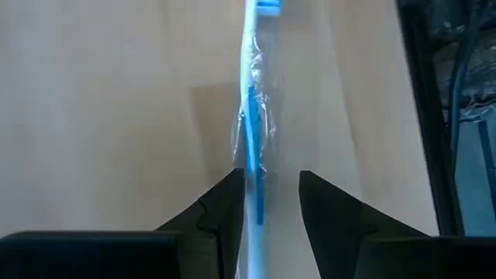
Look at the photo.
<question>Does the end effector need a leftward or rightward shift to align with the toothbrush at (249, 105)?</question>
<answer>Left.</answer>
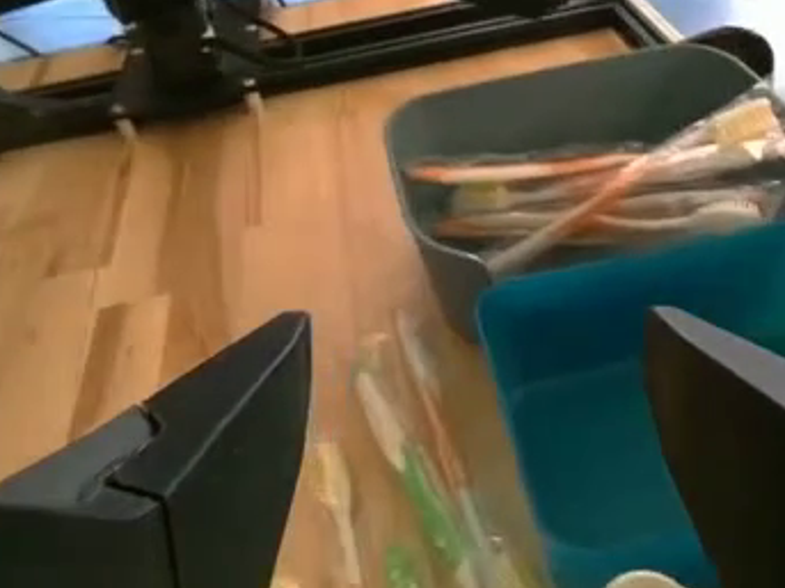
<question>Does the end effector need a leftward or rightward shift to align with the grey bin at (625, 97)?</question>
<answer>Right.</answer>
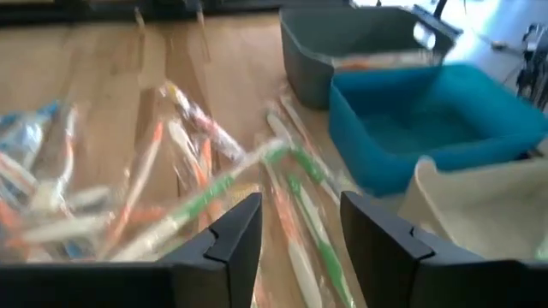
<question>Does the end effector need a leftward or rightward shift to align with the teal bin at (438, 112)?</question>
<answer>Right.</answer>
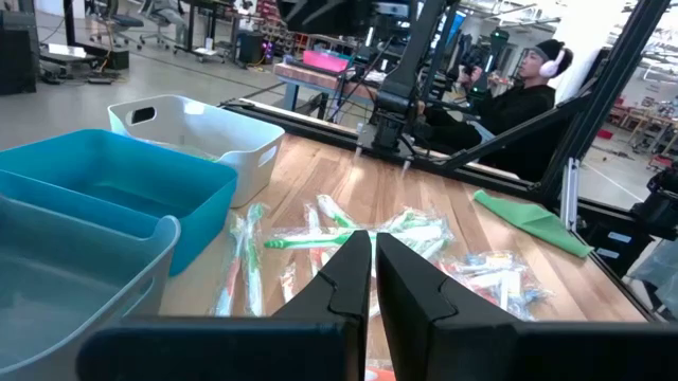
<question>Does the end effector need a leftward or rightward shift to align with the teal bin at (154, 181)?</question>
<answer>Left.</answer>
